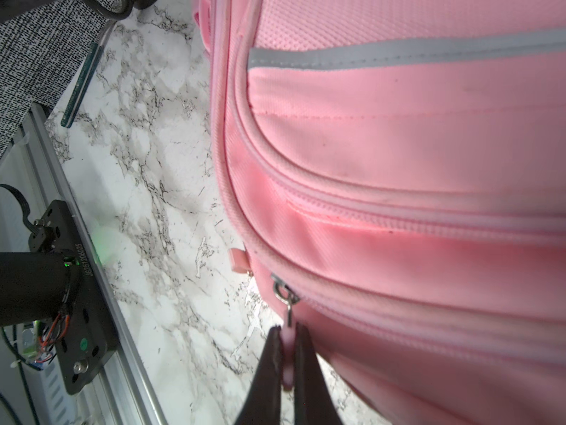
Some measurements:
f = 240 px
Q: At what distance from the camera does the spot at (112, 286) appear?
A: 9.8 in
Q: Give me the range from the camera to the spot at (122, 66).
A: 12.2 in
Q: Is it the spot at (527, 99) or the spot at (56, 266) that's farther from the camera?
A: The spot at (56, 266)
